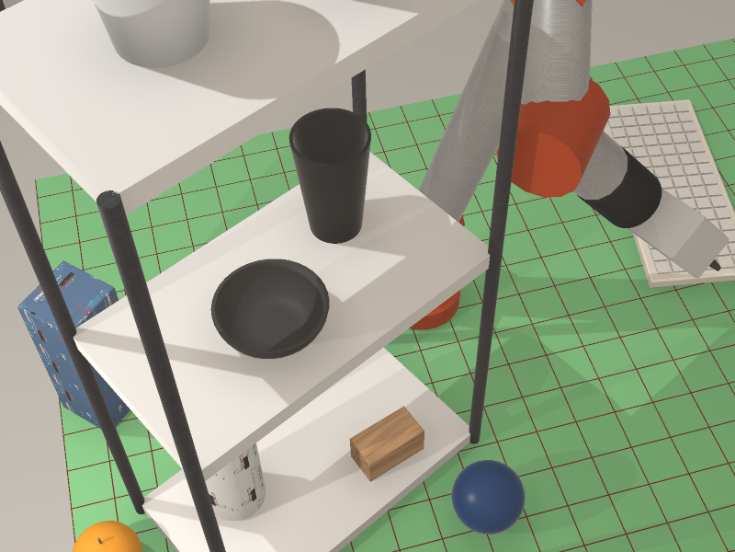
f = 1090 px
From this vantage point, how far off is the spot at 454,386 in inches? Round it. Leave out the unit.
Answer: 48
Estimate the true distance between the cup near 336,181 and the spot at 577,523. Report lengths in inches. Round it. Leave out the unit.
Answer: 19
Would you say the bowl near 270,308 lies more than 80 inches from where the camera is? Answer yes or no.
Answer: No.
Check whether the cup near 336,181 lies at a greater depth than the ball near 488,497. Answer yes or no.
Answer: No.
